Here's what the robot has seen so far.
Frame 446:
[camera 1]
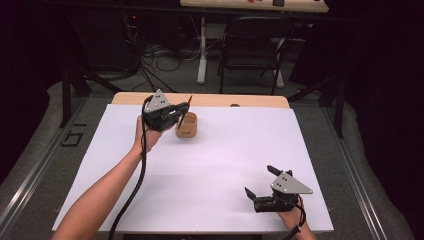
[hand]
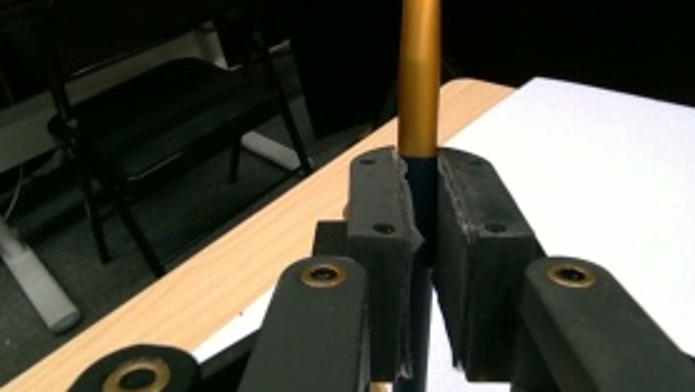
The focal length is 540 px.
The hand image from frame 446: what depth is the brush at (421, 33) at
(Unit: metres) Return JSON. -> {"result_m": 0.097}
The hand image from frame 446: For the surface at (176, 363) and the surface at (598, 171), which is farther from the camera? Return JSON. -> {"result": "surface at (598, 171)"}
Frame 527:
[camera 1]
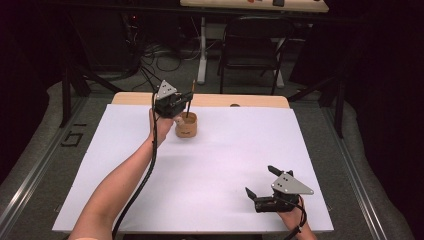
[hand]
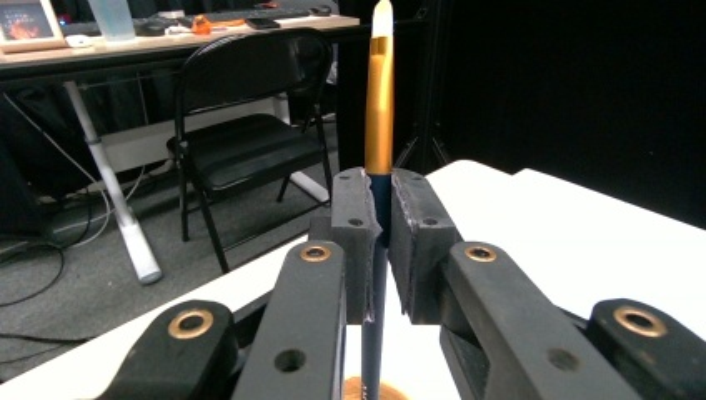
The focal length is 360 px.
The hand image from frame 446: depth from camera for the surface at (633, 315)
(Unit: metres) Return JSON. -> {"result_m": 0.064}
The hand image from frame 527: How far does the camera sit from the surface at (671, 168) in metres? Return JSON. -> {"result_m": 0.830}
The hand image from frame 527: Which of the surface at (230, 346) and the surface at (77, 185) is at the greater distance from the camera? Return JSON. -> {"result": "surface at (77, 185)"}
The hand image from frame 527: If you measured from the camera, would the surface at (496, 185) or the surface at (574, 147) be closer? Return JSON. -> {"result": "surface at (496, 185)"}
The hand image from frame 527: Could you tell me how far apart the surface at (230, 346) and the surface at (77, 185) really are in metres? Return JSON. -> {"result_m": 1.781}
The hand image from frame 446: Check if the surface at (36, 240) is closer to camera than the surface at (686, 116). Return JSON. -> {"result": false}
